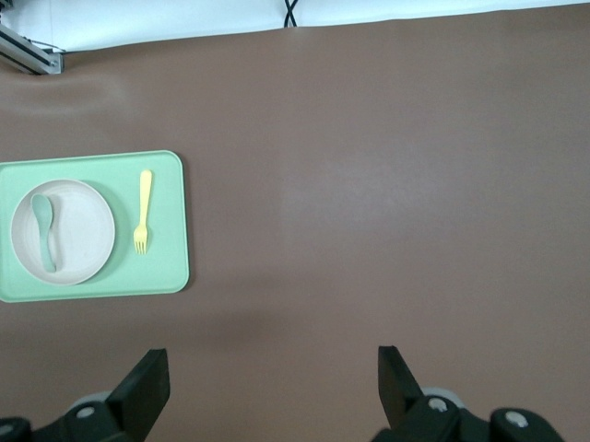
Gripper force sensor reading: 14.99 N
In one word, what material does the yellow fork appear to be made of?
Plastic
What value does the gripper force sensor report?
The gripper force sensor reports 14.99 N.
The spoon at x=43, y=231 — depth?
25.6 inches
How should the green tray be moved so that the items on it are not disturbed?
It should be kept level and moved slowly and smoothly.
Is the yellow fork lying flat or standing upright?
The yellow fork is lying flat.
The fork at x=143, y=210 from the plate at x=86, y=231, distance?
4.5 inches
